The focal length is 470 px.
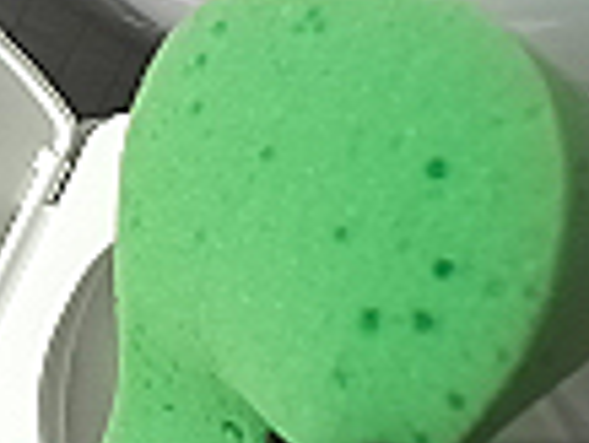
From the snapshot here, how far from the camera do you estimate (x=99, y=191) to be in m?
0.375

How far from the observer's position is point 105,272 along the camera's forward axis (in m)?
0.377

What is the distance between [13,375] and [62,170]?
0.588ft

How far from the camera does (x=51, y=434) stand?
0.357 m

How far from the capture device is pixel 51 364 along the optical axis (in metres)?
0.375

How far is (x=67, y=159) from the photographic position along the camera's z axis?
39.3 centimetres

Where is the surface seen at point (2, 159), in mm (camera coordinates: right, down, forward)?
(-247, -53, 371)

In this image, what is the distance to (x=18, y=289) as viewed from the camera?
386mm

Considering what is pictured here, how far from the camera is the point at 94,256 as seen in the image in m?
0.363

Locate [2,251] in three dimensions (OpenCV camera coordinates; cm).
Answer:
(-25.7, 2.6, 38.5)

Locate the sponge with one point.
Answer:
(359,229)

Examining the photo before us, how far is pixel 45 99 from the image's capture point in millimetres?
372
